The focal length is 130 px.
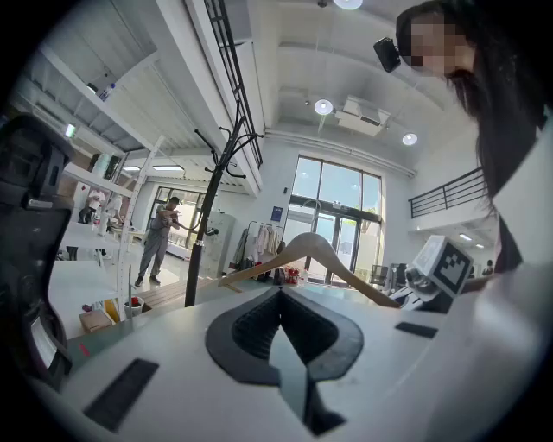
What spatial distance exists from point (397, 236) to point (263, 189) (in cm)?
479.2

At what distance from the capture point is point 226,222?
3618mm

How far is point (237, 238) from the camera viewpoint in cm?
385.1

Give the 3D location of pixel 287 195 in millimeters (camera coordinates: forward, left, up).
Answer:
(4018, -290, 819)

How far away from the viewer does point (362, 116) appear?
8.324 ft

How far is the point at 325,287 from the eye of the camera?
355.2 cm

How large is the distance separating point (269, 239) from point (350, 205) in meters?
2.949

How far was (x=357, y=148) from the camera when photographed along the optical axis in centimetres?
371.6

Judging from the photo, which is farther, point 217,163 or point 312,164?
point 312,164

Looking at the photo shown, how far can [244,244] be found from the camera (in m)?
3.650

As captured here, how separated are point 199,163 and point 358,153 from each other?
5056 millimetres

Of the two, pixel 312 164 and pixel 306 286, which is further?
pixel 312 164

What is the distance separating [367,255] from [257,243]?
3.614 metres

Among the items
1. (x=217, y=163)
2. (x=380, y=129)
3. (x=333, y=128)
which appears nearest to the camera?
(x=217, y=163)

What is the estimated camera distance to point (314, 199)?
410.0 centimetres

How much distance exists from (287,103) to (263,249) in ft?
15.837

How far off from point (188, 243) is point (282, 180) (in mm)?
3949

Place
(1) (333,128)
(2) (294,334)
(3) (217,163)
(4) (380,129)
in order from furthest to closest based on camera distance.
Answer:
(1) (333,128)
(4) (380,129)
(3) (217,163)
(2) (294,334)

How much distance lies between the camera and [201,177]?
4040 millimetres

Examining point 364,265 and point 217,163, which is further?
point 364,265

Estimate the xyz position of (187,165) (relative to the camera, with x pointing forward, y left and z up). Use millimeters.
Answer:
(3210, 2644, 1659)

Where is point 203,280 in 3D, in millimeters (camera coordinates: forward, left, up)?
(2502, 1639, -1292)

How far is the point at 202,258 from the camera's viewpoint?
11.161ft
